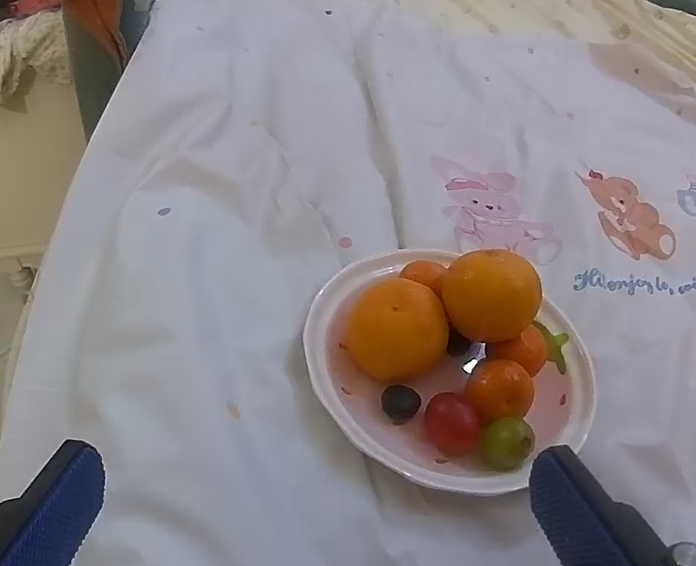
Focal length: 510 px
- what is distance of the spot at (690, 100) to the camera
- Somewhere near 717mm.
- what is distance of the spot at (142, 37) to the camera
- Somewhere near 441mm.
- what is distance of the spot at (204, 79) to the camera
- Somewhere near 468mm.
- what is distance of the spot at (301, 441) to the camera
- Somewhere near 266mm.
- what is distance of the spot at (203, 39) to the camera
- Somewhere near 491mm.
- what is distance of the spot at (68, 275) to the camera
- Somewhere near 333mm.
